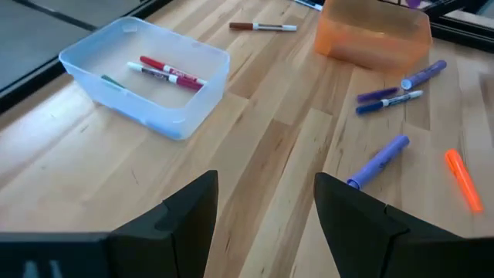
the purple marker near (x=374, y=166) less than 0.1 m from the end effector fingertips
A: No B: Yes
A

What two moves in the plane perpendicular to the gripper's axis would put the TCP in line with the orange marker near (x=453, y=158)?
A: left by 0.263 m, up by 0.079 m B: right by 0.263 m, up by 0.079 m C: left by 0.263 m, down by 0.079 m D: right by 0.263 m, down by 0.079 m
D

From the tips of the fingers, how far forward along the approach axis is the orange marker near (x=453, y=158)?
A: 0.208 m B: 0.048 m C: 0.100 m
A

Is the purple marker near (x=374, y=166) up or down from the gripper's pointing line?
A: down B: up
A

